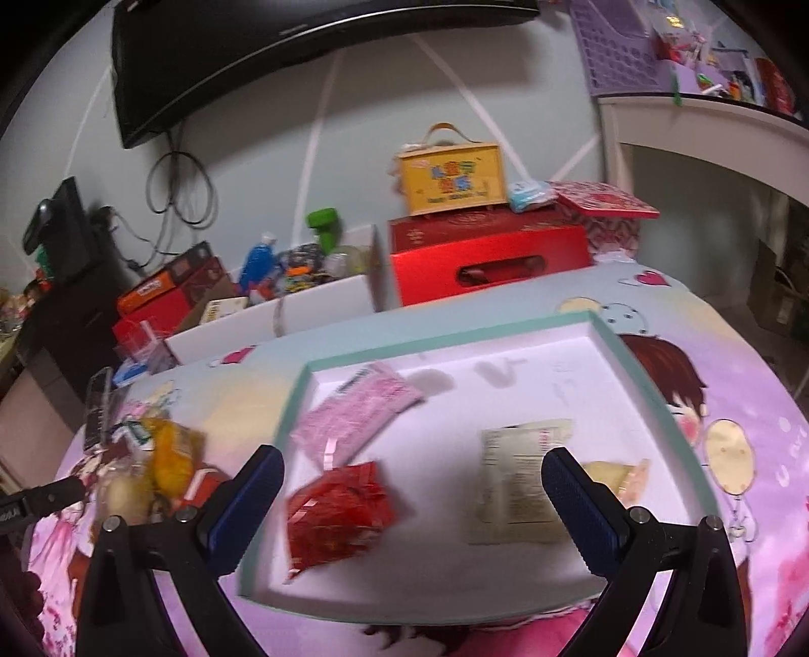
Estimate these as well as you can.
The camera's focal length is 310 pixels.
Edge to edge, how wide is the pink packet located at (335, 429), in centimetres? 4.6cm
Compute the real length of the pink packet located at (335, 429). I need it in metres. 0.096m
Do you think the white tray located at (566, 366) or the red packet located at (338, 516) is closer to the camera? the red packet
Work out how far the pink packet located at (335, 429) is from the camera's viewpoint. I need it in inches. 8.5in
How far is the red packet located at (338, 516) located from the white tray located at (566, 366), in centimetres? 22.0cm
